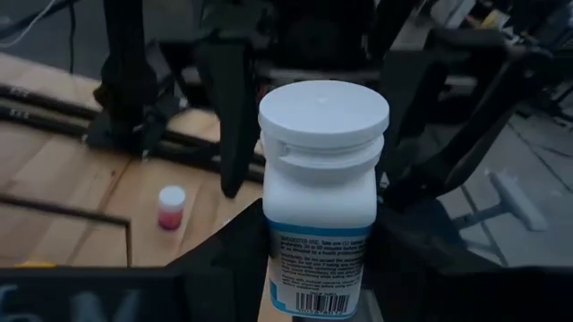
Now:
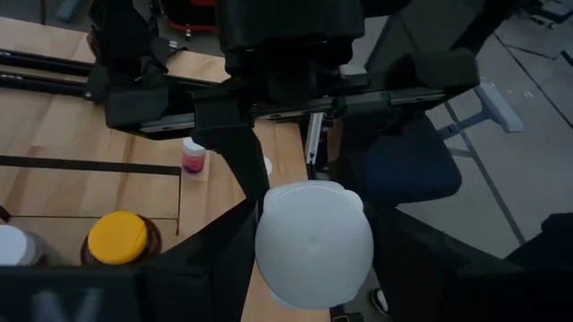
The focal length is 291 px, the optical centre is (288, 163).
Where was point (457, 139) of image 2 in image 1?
[476, 231]
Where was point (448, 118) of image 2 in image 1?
[467, 207]
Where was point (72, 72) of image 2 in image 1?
[79, 116]
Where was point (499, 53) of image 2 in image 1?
[520, 148]
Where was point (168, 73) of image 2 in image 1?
[171, 128]
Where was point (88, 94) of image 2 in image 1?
[85, 136]
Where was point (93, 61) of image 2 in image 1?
[100, 109]
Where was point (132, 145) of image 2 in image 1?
[113, 192]
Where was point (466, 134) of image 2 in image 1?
[486, 226]
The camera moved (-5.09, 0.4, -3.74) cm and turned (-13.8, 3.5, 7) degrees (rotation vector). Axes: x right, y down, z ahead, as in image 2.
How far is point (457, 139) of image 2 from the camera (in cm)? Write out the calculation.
In image 1: (476, 231)
Lens distortion: small
Without the rotation = (476, 231) rotated by (13.8, -3.5, -7) degrees = (451, 138)
Parallax in x = 451 - 457 = -6 px, too small to triangulate
Estimated depth: about 222.1 cm
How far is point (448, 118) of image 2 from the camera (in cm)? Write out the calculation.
In image 1: (467, 207)
Lens distortion: small
Without the rotation = (467, 207) rotated by (13.8, -3.5, -7) degrees = (443, 116)
Parallax in x = 443 - 448 = -5 px, too small to triangulate
Estimated depth: about 232.9 cm
